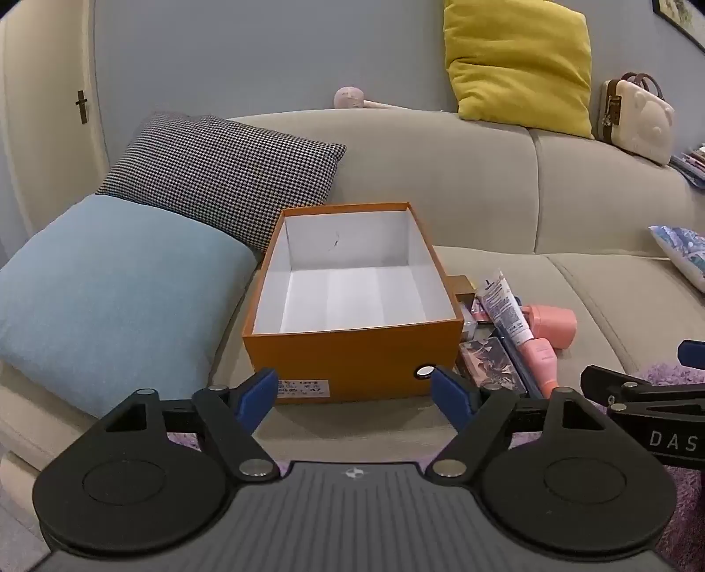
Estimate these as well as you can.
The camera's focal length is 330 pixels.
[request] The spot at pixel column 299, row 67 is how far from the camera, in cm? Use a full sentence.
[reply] The spot at pixel column 299, row 67 has a depth from the camera of 67.7 cm.
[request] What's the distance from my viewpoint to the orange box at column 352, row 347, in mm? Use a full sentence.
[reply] The depth of the orange box at column 352, row 347 is 300 mm.
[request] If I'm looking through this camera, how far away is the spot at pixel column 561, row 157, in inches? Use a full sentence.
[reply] The distance between the lens and the spot at pixel column 561, row 157 is 24.5 in.
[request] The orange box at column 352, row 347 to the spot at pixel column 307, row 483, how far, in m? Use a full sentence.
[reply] The distance from the orange box at column 352, row 347 to the spot at pixel column 307, row 483 is 0.244 m.
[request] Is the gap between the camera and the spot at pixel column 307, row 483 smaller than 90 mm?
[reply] yes
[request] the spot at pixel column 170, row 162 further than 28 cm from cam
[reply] yes
